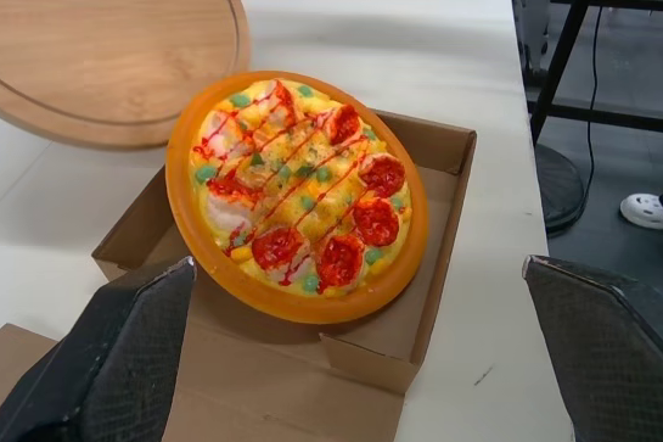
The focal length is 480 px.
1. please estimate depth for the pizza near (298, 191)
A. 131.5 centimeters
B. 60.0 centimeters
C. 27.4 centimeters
C
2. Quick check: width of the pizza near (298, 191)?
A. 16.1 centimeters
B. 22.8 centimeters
A
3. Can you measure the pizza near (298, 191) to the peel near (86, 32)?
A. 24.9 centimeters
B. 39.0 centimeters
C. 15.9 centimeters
C
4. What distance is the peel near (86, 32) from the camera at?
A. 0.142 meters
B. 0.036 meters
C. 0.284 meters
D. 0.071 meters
C
